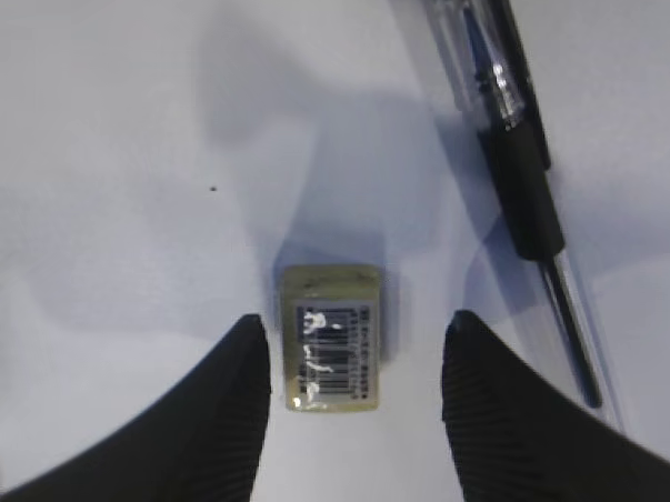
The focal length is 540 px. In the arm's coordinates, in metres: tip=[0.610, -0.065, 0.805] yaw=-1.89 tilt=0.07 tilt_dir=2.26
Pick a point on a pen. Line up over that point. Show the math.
Pen: pixel (512, 146)
Spot straight below the gripper: (352, 328)
Error right in the picture ~ 0.031 m
Error up in the picture ~ 0.041 m
Picture right, in the arm's axes = (cos(yaw), sin(yaw)) = (cos(-1.89), sin(-1.89)) = (-0.314, -0.949)
Picture up, in the arm's axes = (-sin(yaw), cos(yaw)) = (0.949, -0.314)
Move = error right * picture right + error up * picture up = 0.031 * (-0.314, -0.949) + 0.041 * (0.949, -0.314) = (0.029, -0.042) m
Target = tip + move = (0.610, -0.065) + (0.029, -0.042) = (0.639, -0.107) m
Length of the move = sqrt(0.029**2 + (-0.042)**2) = 0.051 m
Lined up before the move (within 0.02 m)? 0.051 >= 0.02, so no
